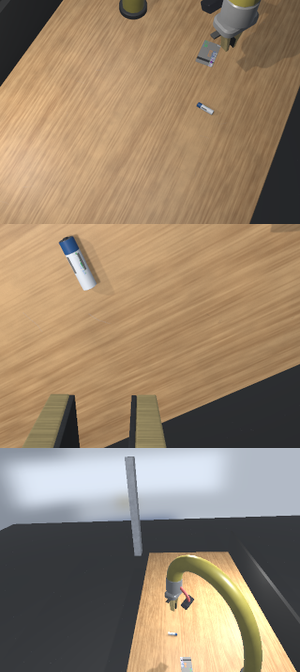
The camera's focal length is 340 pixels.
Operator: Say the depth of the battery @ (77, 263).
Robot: Roughly 11.9 inches
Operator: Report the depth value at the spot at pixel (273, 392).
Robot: Roughly 52.7 inches
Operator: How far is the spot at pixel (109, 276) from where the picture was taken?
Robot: Roughly 12.8 inches
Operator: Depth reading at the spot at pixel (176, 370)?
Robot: Roughly 15.1 inches
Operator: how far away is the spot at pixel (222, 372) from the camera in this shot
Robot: Roughly 15.3 inches
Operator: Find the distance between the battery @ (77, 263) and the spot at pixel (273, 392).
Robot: Roughly 47.6 inches
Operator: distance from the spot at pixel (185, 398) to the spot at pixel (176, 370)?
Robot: Roughly 1.7 inches
